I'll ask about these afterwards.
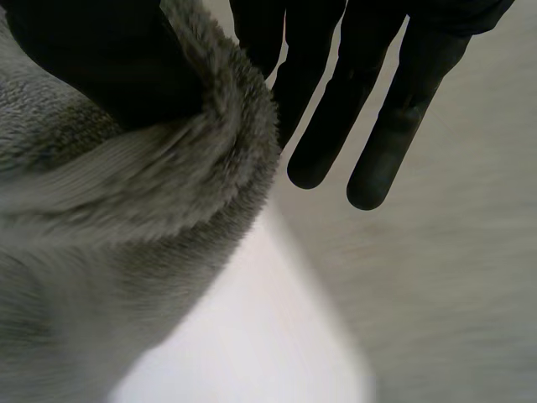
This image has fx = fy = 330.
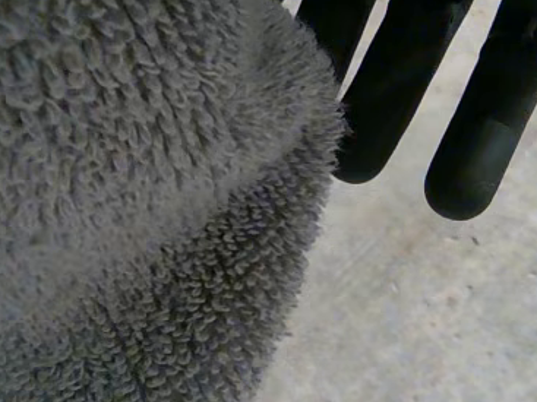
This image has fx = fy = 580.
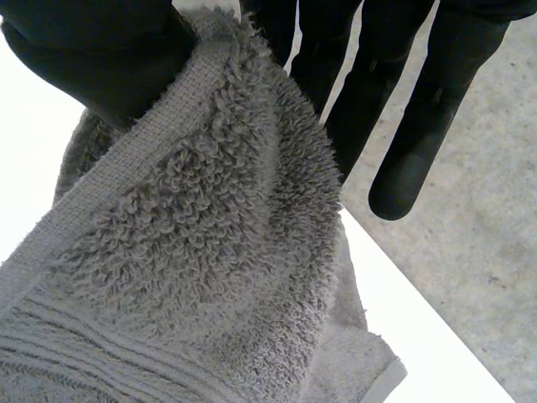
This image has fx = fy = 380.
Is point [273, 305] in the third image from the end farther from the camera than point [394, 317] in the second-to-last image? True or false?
False.

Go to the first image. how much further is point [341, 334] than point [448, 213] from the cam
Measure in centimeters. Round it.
Approximately 9 centimeters.

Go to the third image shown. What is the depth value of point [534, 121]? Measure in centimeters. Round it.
Approximately 55 centimeters.

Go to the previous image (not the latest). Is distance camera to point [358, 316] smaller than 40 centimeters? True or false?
False.

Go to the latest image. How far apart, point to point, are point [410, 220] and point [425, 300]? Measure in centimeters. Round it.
Approximately 14 centimeters.

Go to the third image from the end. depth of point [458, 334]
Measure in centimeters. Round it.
Approximately 56 centimeters.

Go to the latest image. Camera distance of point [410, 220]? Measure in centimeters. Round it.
Approximately 65 centimeters.

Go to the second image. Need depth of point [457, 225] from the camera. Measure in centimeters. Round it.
Approximately 70 centimeters.

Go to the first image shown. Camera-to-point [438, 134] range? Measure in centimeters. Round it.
Approximately 53 centimeters.

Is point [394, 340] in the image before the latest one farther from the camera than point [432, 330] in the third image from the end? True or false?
True.

